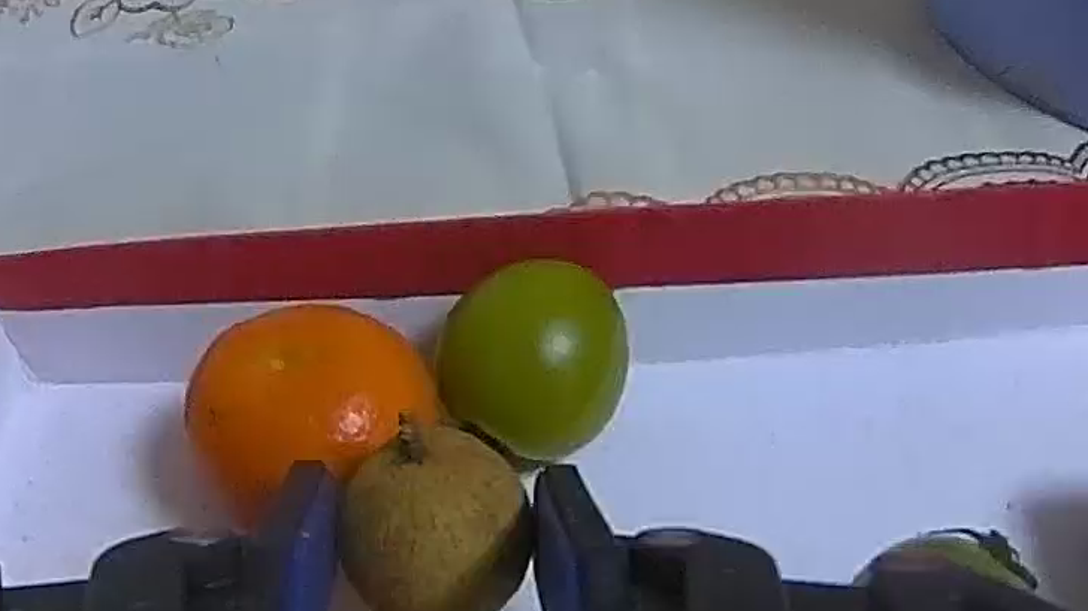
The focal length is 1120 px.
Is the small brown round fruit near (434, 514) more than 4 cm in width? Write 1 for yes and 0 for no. 0
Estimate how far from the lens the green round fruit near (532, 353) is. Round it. ~19 cm
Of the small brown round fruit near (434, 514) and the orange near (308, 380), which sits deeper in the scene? The orange
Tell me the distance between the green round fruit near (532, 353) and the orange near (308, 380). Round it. ~4 cm
